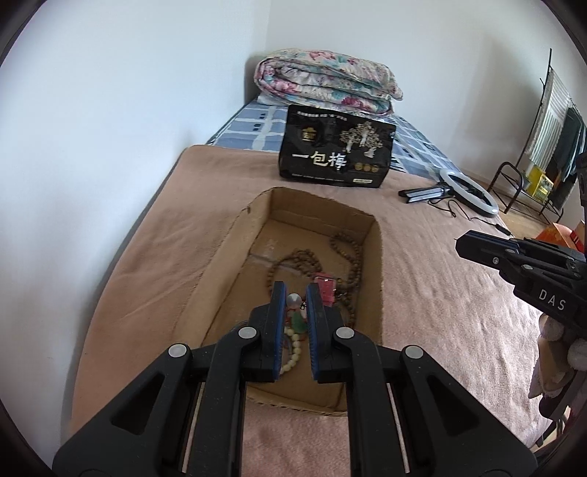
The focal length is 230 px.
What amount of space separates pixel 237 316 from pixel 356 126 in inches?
15.26

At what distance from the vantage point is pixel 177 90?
361mm

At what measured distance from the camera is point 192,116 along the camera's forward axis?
1.541ft

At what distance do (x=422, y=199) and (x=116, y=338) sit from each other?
0.63 m

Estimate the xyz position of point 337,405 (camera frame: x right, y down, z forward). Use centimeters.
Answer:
(4.2, 17.2, 17.0)

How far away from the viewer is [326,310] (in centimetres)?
9.4

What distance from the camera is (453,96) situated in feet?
3.93

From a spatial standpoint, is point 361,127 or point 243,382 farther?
point 361,127

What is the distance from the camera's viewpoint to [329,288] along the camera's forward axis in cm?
21.4

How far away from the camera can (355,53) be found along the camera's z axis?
1101 millimetres

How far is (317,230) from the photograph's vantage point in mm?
343

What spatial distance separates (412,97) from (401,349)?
1.70 metres

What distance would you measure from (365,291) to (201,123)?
58.2cm

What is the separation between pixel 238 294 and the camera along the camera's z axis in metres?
0.26

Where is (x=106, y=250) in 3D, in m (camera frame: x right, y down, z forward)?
(-0.276, 0.029, 0.245)

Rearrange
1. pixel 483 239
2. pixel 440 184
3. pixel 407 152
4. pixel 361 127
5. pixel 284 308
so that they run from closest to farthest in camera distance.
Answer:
pixel 284 308 → pixel 483 239 → pixel 361 127 → pixel 440 184 → pixel 407 152

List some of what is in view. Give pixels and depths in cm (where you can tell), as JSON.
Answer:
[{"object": "clothes rack", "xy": [543, 146]}, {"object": "small pearl earring", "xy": [294, 300]}, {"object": "red watch", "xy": [325, 287], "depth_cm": 21.5}, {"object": "open cardboard box", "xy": [374, 257], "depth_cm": 27.1}, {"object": "pale bead bracelet", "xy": [294, 353]}]

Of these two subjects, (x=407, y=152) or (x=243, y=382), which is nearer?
(x=243, y=382)
